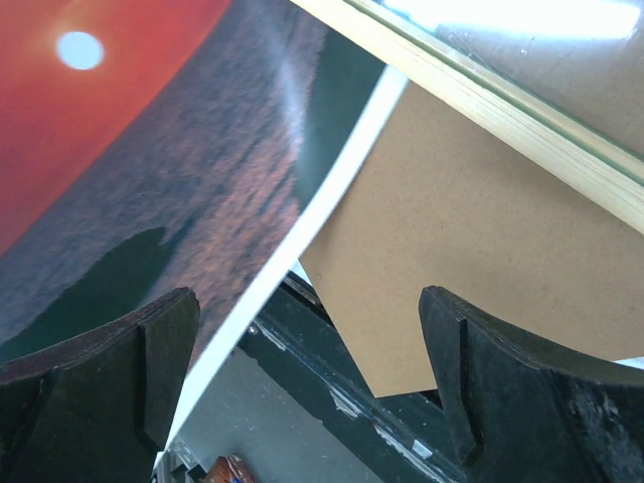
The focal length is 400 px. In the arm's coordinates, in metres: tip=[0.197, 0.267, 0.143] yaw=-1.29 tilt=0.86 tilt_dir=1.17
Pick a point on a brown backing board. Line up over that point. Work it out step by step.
Brown backing board: pixel (446, 206)
Where the gripper would land: (453, 218)
Gap right in the image ≈ -0.006 m
Gap up in the image ≈ 0.007 m
Image right, in the arm's axes = (cos(yaw), sin(yaw)) = (cos(-1.29), sin(-1.29)) = (0.277, -0.961)
Image up, in the arm's axes = (-sin(yaw), cos(yaw)) = (0.961, 0.277)
Move = gap right × image right + gap up × image up = -0.006 × (0.277, -0.961) + 0.007 × (0.961, 0.277) = (0.005, 0.008) m
Goal = tip + move = (0.197, 0.267) + (0.005, 0.008) = (0.202, 0.275) m
Length of the move = √(0.005² + 0.008²) = 0.009 m
Lined up before the move (within 0.02 m)? 0.009 < 0.02, so yes
